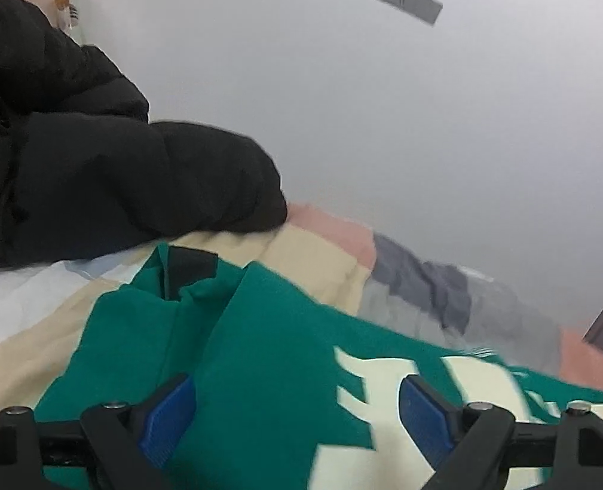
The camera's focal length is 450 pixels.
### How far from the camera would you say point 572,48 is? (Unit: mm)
About 1447 mm

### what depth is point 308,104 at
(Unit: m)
About 1.610 m

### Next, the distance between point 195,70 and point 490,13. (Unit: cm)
About 114.2 cm

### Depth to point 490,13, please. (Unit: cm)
About 144.0 cm

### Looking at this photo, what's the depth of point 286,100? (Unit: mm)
About 1608 mm

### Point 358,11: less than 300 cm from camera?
Yes

